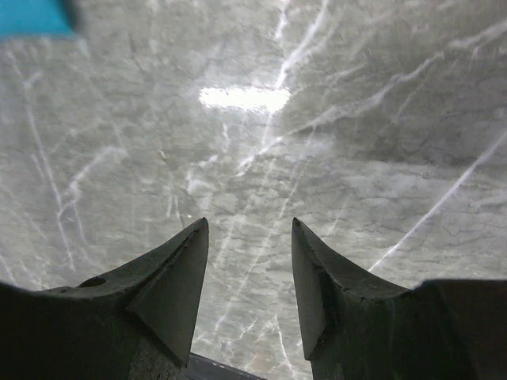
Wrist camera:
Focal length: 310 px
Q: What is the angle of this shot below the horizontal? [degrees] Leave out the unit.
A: 48
